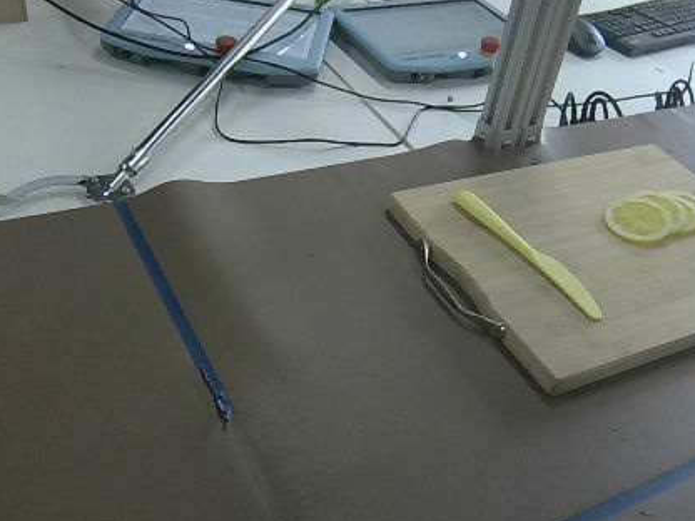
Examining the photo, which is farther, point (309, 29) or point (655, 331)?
point (309, 29)

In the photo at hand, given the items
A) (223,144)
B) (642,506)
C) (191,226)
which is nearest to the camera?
(642,506)

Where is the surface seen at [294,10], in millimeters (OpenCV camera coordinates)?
(-78, -374, 1184)

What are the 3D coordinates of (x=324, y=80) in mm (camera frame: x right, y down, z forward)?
(-31, -249, 1093)

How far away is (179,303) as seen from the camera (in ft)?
1.840

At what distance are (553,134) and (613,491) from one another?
45.1 cm

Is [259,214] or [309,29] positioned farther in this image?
[309,29]

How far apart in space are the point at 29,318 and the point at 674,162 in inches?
24.57

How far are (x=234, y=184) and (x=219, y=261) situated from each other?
0.105 metres

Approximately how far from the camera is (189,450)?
0.464 m

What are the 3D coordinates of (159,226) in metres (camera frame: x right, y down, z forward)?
(-0.150, -0.027, 0.625)

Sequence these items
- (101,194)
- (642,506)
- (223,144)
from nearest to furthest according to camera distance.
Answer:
(642,506)
(101,194)
(223,144)

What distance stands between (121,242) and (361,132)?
461mm

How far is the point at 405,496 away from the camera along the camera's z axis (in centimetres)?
45.7

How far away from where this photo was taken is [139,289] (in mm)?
566

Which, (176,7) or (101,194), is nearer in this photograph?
(101,194)

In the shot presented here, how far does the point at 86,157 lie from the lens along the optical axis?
34.25 inches

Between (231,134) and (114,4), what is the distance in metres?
0.395

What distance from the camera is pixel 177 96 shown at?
39.61 inches

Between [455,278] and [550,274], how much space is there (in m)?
0.075

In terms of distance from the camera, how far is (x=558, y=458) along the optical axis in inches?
19.43

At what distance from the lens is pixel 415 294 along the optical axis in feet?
1.977

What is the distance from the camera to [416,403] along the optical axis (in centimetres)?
51.5
